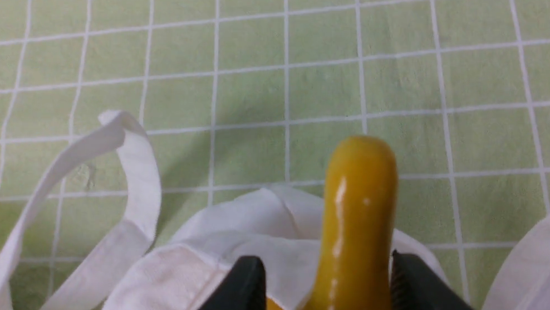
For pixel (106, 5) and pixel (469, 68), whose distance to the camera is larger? pixel (106, 5)
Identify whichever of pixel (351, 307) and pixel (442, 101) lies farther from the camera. pixel (442, 101)
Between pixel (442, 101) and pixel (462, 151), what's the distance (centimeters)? roughly 3.4 cm
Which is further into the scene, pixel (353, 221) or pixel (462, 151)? pixel (462, 151)
